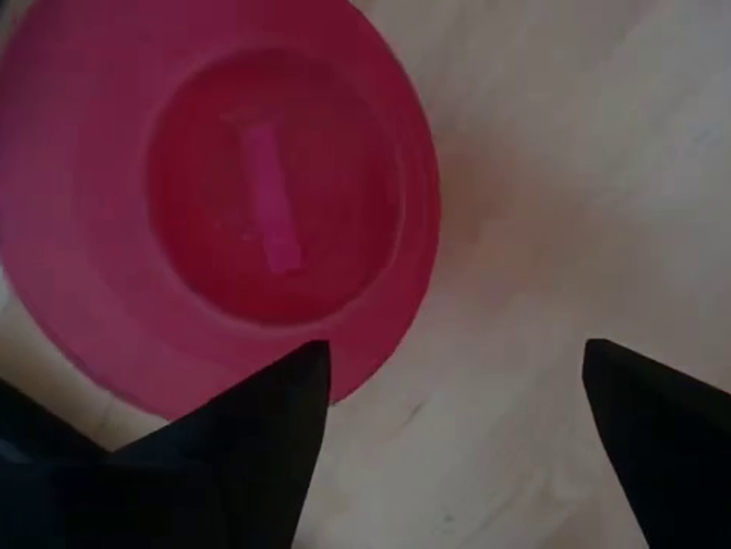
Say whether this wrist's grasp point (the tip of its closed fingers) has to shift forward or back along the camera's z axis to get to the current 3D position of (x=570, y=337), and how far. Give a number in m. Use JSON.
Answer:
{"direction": "forward", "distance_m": 0.037}

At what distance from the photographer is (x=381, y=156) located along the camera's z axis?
0.476ft

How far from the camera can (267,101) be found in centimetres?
14.8

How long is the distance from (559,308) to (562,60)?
0.232ft

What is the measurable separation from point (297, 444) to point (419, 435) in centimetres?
8.3

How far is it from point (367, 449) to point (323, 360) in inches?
3.00

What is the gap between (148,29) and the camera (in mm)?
148

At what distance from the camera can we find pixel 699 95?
126mm

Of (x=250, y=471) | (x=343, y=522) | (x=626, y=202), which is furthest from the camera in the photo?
(x=343, y=522)

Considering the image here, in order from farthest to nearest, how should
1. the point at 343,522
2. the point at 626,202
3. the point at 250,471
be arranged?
the point at 343,522, the point at 626,202, the point at 250,471

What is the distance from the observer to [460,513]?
16.1cm

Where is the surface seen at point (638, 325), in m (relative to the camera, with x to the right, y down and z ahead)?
(0.082, 0.015, 0.140)

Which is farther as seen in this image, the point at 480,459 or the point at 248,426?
the point at 480,459

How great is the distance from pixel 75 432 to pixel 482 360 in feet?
0.489

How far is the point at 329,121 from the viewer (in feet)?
0.479

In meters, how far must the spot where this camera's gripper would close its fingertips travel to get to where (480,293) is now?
0.044

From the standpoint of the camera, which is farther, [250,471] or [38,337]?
[38,337]

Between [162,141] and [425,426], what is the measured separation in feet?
0.395

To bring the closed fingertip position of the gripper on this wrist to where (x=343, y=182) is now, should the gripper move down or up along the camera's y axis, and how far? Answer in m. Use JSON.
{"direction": "up", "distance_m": 0.047}

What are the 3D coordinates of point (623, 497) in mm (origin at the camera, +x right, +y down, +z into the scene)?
(83, 72, 150)

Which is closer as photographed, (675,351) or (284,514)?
(284,514)

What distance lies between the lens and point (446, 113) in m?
0.140

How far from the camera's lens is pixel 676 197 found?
0.433ft

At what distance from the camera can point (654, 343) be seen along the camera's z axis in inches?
5.52

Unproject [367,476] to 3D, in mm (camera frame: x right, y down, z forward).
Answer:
(1, 68, 165)

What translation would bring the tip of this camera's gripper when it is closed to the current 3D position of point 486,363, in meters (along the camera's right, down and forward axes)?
(0.018, 0.008, 0.043)

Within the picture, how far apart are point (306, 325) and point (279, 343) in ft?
0.037
